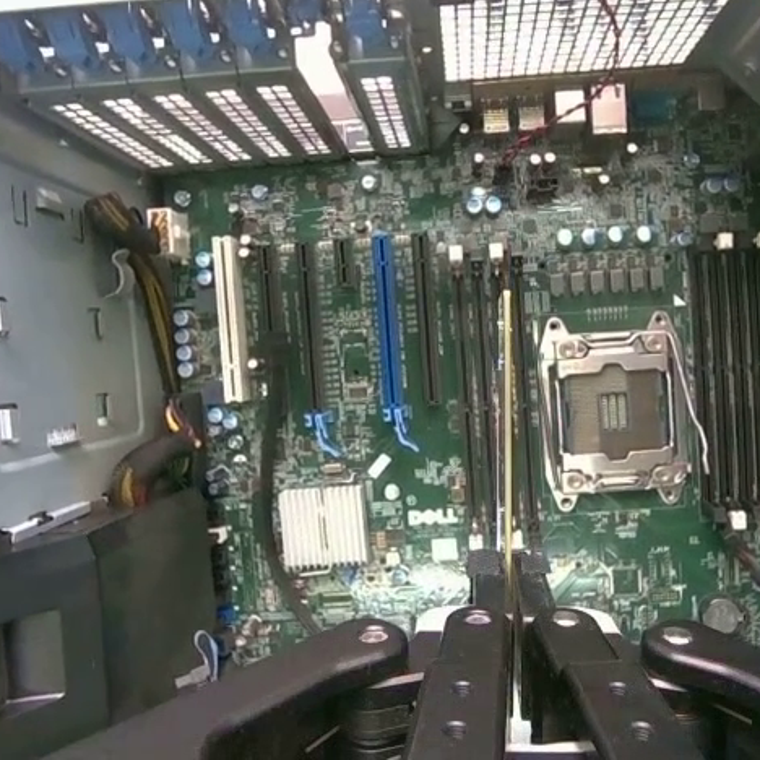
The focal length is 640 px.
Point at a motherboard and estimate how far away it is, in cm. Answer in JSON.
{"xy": [528, 353], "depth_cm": 34.1}
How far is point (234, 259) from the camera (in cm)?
33.3
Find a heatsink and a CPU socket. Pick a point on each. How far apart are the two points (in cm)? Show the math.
Heatsink: at (323, 523), depth ≈ 34.0 cm
CPU socket: at (608, 385), depth ≈ 33.9 cm
Difference across the image ≈ 16.8 cm
Depth difference = 34.0 - 33.9 = 0.1 cm
Distance = sqrt(difference across the image^2 + depth difference^2) = sqrt(16.8^2 + 0.1^2) = 16.8 cm
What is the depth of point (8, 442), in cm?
22.7
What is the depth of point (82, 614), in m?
0.226
